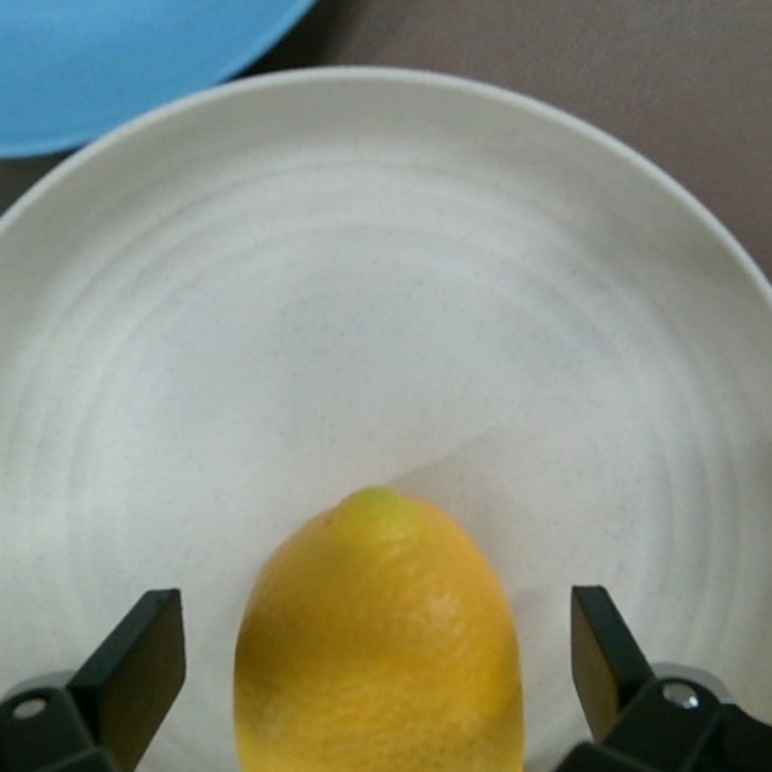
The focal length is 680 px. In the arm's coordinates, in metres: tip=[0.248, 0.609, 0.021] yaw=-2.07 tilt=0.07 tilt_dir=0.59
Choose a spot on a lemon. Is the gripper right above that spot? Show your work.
Lemon: at (376, 657)
Where the gripper would land: (377, 600)
Gap right in the image ≈ 0.003 m
Gap up in the image ≈ 0.004 m
Image right, in the arm's axes = (cos(yaw), sin(yaw)) = (cos(-2.07), sin(-2.07)) = (-0.479, -0.878)
Image up, in the arm's axes = (-sin(yaw), cos(yaw)) = (0.878, -0.479)
Move = gap right × image right + gap up × image up = 0.003 × (-0.479, -0.878) + 0.004 × (0.878, -0.479) = (0.002, -0.005) m
Goal = tip + move = (0.248, 0.609) + (0.002, -0.005) = (0.250, 0.604) m
Length of the move = √(0.002² + (-0.005)²) = 0.005 m
Lined up (within 0.02 m)? 0.005 < 0.02, so yes
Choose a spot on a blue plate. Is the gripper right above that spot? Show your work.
Blue plate: at (6, 44)
Where the gripper would land: (377, 600)
Gap right in the image ≈ -0.090 m
Gap up in the image ≈ 0.136 m
Image right, in the arm's axes = (cos(yaw), sin(yaw)) = (cos(-2.07), sin(-2.07)) = (-0.479, -0.878)
Image up, in the arm's axes = (-sin(yaw), cos(yaw)) = (0.878, -0.479)
Move = gap right × image right + gap up × image up = -0.090 × (-0.479, -0.878) + 0.136 × (0.878, -0.479) = (0.163, 0.014) m
Goal = tip + move = (0.248, 0.609) + (0.163, 0.014) = (0.411, 0.623) m
Length of the move = √(0.163² + 0.014²) = 0.164 m
Lined up (within 0.02 m)? 0.164 ≥ 0.02, so no
